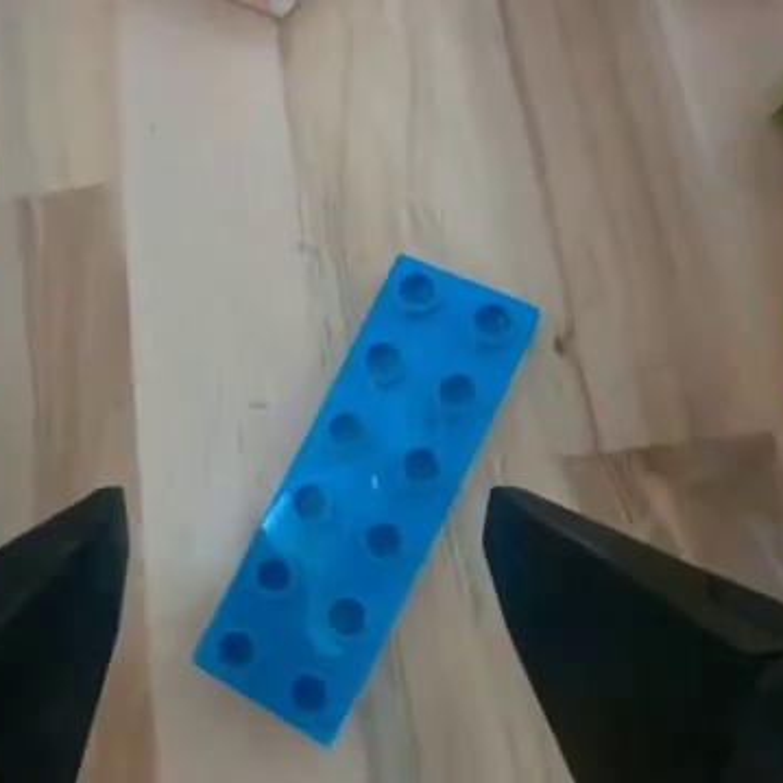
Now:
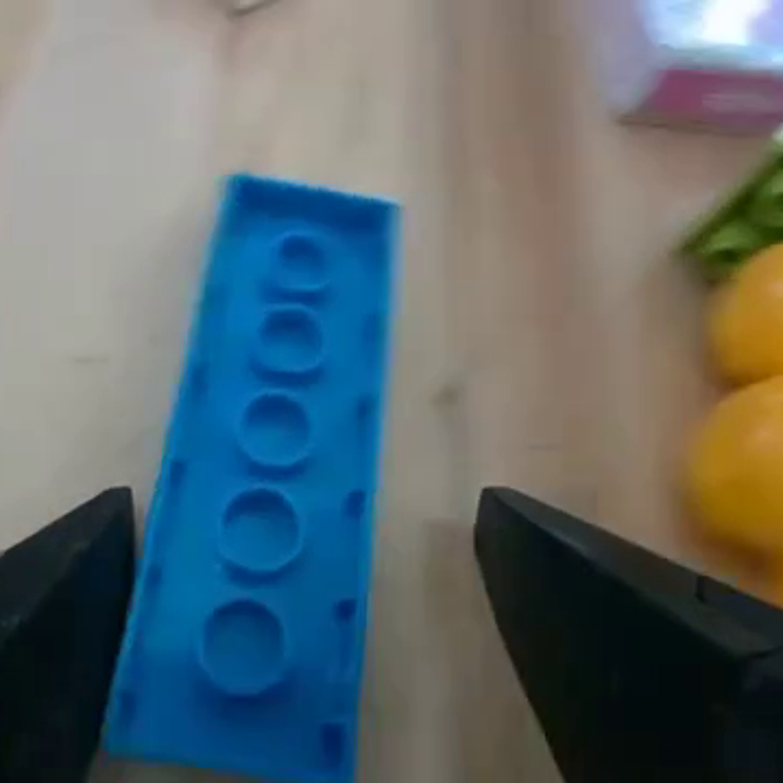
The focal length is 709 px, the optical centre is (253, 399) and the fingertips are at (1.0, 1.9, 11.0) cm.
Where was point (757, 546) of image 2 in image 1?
out of view
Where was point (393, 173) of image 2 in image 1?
[463, 123]
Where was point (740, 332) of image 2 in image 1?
out of view
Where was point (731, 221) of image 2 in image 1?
out of view
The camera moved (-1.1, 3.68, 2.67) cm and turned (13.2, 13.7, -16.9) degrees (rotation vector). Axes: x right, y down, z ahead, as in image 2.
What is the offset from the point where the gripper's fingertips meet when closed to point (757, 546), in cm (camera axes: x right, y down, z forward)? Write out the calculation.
In image 1: out of view, so can't triangulate
Depth by eye ≈ 11.0 cm
Right of the camera = (x - centre x) · depth / focal length = (757 - 253) · 11.0 / 709 = 7.8 cm
Down from the camera = (y - centre y) · depth / focal length = (546 - 399) · 11.0 / 709 = 2.3 cm
From the fingertips = (right, down, depth) - fingertips = (7.8, 2.3, 11.0) - (1.0, 1.9, 11.0) = (6.8, 0.4, 0.0) cm
Is that point where the fingertips would close? no
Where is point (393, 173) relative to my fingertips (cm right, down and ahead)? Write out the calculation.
In image 1: (463, 123)
Lens distortion: small
With the camera's turn undone = (463, 123) rotated by (-13.2, -13.7, 16.9) degrees = (324, 347)
Disparity in y = 347 - 173 = 174 px
Pixels from centre = 347 - 399 = -52 px
Depth = (focal length · move down - pixels from centre · move ahead) / disparity = (709 · 3.68 - (-52) · 2.67) / 174 = (2609.12 - (-138.84)) / 174 = 2747.96 / 174 = 15.8 cm
Right of the camera = (x - centre x) · depth / focal length = (393 - 253) · 15.8 / 709 = 3.1 cm
Down from the camera = (y - centre y) · depth / focal length = (173 - 399) · 15.8 / 709 = -5.0 cm
From the fingertips = (right, down, depth) - fingertips = (3.1, -5.0, 15.8) - (1.0, 1.9, 11.0) = (2.1, -6.9, 4.8) cm
Is that point where the fingertips would close? no
